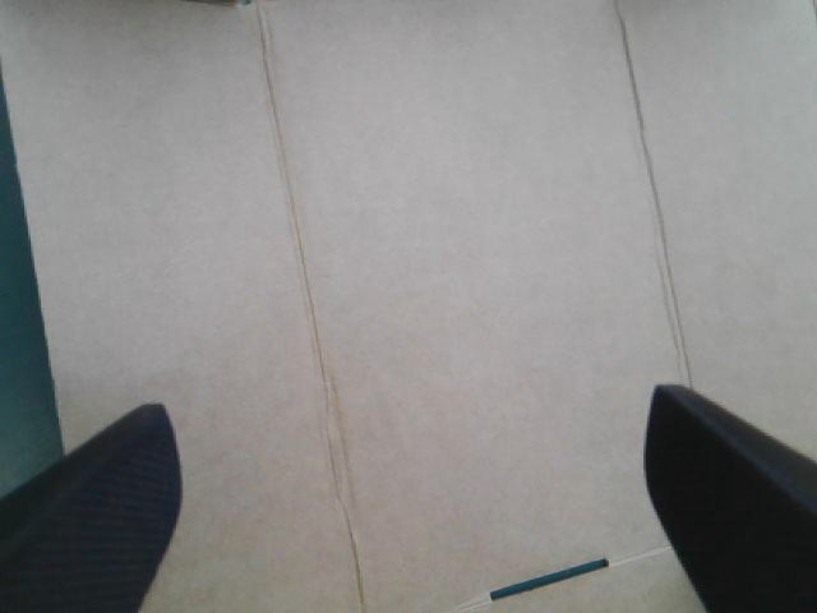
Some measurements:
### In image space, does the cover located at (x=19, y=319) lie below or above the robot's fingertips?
above

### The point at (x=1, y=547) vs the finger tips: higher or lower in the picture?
lower

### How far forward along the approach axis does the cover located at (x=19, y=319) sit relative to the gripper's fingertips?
135 mm

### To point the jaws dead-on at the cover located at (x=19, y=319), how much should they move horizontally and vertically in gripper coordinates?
155 mm left, 36 mm down

